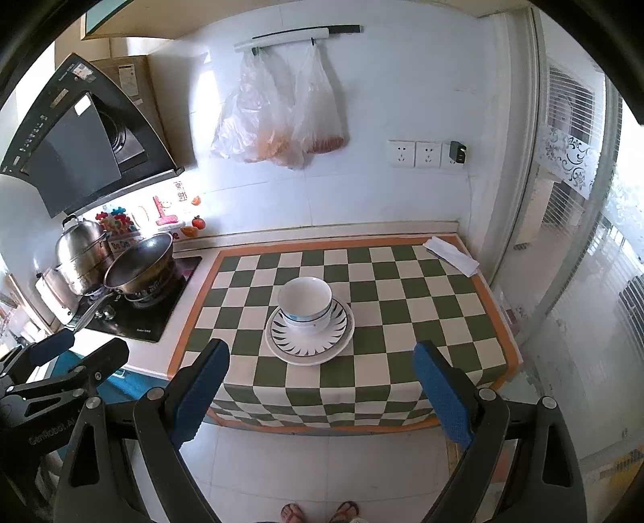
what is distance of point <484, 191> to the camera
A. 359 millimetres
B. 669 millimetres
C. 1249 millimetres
B
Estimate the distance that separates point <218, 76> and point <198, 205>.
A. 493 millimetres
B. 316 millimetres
A
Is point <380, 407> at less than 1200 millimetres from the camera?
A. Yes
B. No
A
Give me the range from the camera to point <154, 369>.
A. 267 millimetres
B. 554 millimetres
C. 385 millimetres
B
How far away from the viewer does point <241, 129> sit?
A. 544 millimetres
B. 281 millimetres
A
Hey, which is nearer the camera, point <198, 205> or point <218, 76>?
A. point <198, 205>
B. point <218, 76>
B
